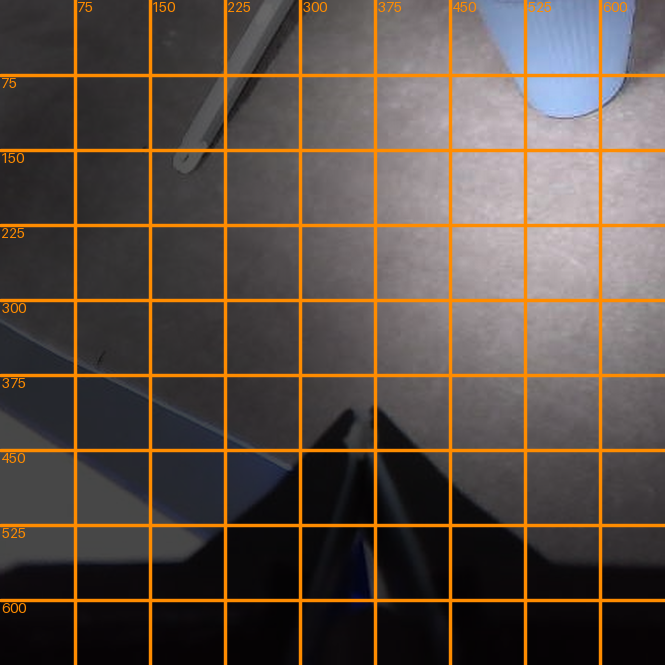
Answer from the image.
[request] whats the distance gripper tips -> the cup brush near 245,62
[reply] around 403 millimeters
